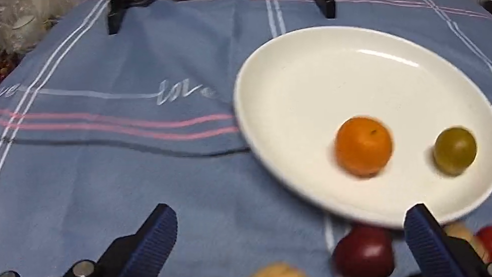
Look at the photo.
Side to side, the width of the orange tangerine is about 4.6 centimetres.
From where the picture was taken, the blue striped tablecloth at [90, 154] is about 21.8 centimetres away.
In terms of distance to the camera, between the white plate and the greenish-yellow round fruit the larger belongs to the white plate.
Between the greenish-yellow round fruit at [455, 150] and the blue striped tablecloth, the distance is 29.9 centimetres.
